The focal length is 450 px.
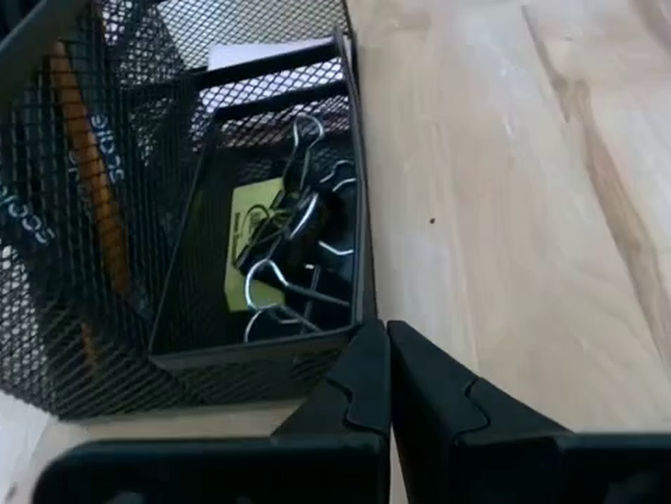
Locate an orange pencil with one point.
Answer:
(101,193)

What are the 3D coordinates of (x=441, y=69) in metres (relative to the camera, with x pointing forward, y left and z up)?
(0.229, -0.054, 0.092)

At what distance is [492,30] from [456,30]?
0.78 inches

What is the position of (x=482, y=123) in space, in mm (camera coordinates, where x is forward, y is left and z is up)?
(196, -64, 56)

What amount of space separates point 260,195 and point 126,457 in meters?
0.162

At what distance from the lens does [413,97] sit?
22.0 cm

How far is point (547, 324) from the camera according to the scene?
0.440 ft

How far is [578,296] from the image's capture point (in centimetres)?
13.7

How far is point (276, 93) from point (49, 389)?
0.536ft

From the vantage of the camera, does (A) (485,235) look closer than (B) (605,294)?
No

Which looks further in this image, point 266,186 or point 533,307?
point 266,186

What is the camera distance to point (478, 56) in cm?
22.8

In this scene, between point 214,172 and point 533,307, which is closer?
point 533,307

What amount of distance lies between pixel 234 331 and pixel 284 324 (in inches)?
0.71

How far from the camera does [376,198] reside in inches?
7.24

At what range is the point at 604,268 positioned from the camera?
0.141 m

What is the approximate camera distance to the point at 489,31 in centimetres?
24.1

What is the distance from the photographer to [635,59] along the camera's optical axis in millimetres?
199
